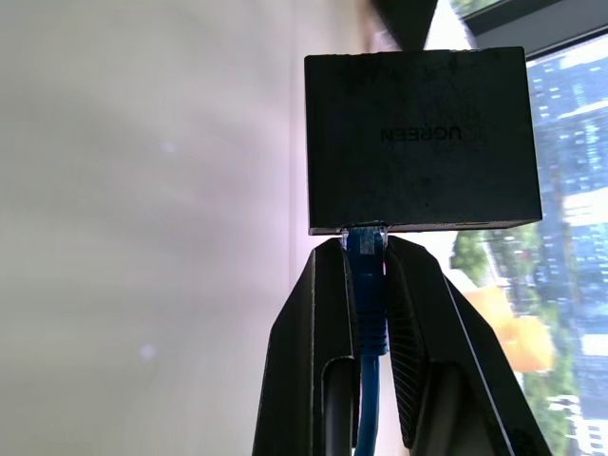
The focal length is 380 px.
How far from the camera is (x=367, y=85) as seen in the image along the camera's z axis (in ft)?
0.322

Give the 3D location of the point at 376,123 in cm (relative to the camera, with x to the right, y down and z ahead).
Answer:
(2.0, -2.7, 9.6)

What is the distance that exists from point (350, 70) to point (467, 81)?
0.031m

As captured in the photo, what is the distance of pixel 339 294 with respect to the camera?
74 millimetres

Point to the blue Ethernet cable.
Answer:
(369, 295)

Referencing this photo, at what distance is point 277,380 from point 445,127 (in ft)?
0.239

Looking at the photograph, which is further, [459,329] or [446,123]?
[446,123]

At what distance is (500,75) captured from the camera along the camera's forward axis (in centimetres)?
9.8

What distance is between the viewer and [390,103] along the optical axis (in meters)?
0.097

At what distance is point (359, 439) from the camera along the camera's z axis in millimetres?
79

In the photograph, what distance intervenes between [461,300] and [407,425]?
28 mm

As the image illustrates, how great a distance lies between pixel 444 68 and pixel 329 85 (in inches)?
1.20

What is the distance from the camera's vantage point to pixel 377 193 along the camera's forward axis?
94 mm

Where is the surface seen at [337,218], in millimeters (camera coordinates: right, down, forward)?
(10, -2, 94)

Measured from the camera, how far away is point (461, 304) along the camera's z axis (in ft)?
0.257

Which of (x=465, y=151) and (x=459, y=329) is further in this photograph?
(x=465, y=151)

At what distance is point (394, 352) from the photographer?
77 mm
